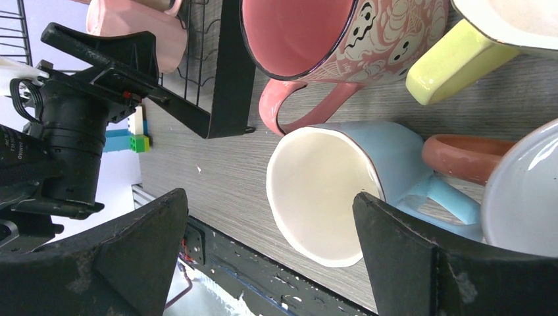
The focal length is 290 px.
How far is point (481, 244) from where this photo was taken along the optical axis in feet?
0.257

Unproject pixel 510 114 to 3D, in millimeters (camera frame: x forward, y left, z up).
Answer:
(180, -150, 30)

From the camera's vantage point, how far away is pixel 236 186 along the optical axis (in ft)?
1.394

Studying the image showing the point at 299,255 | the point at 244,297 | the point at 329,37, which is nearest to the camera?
the point at 329,37

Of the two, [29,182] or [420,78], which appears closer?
[420,78]

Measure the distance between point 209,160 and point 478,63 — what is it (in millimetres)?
403

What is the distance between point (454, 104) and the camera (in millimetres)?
202

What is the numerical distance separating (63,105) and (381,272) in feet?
0.990

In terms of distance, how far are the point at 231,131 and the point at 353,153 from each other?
21.0cm

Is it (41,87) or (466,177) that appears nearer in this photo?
(466,177)

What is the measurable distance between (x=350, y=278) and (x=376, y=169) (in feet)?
0.655

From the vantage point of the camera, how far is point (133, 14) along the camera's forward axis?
0.376 metres

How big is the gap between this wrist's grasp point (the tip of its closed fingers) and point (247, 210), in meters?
0.273

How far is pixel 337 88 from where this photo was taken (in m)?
0.220

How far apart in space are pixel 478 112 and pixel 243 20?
0.551 feet

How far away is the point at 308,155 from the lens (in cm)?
18.1

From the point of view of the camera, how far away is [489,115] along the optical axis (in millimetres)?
188

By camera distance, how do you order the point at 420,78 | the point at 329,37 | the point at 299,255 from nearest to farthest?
1. the point at 420,78
2. the point at 329,37
3. the point at 299,255

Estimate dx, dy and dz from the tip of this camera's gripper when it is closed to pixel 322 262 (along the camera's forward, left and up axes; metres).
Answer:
(0.016, -0.030, -0.041)

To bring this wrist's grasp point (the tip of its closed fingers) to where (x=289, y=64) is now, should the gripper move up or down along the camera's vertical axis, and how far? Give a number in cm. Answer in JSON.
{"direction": "up", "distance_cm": 7.7}

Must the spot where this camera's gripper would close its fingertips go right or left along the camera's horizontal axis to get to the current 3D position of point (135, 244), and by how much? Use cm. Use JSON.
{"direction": "left", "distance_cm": 4.3}

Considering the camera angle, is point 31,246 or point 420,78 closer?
point 420,78

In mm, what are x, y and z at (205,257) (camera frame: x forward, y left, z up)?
(532, 131, -180)

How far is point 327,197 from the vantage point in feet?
0.644

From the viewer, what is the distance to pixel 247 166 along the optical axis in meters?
0.396

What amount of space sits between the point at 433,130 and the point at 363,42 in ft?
0.369

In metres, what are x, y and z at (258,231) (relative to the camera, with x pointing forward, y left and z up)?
(0.402, 0.024, -0.099)
